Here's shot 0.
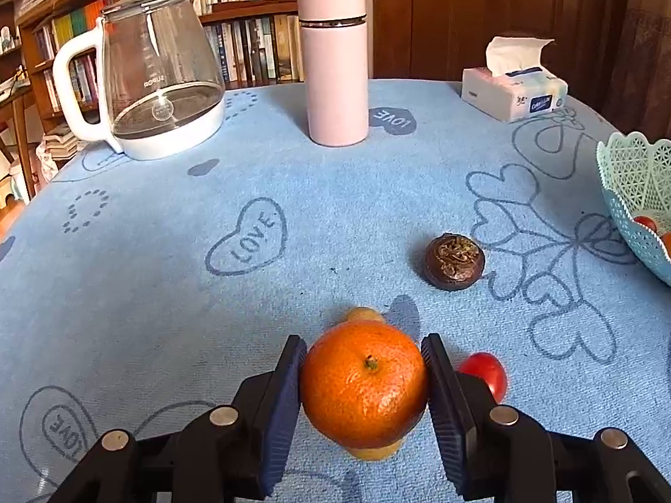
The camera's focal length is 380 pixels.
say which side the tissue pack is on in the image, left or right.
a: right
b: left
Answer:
a
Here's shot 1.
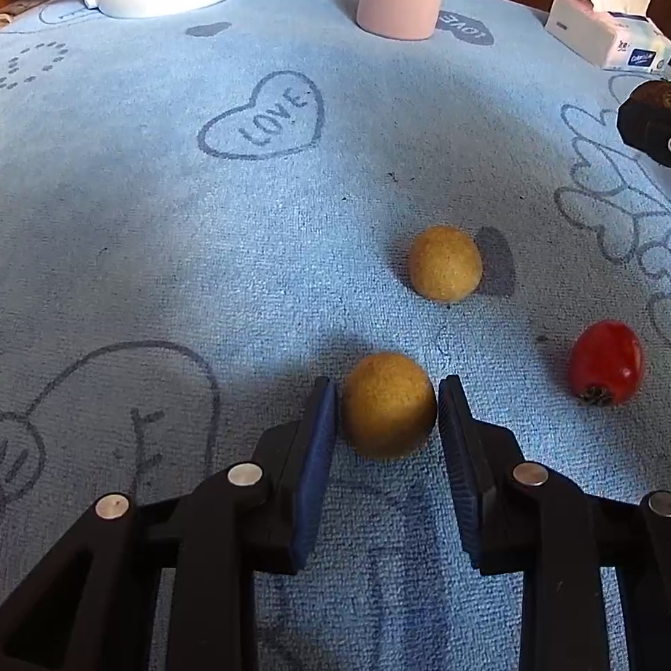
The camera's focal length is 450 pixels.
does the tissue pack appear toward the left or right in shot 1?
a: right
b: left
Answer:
a
